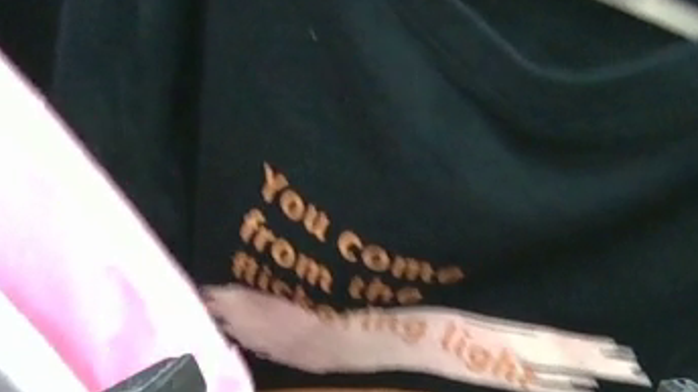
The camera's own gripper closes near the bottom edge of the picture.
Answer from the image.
The t-shirt at pixel 473,206: still ahead of the fingertips after they advance 0.21 m in the direction they face? Write 1 for yes and 0 for no.
=> 0
quick check: the t-shirt at pixel 473,206 left or right of the tool tip
=> right
